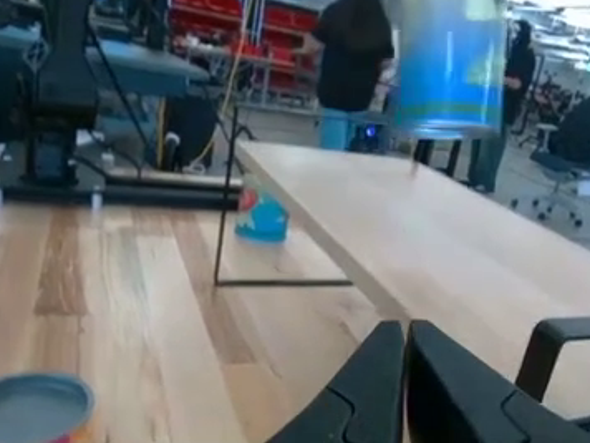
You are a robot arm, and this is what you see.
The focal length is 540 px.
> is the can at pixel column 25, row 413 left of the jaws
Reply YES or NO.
YES.
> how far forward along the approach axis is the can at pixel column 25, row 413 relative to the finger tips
Roughly 6 in.
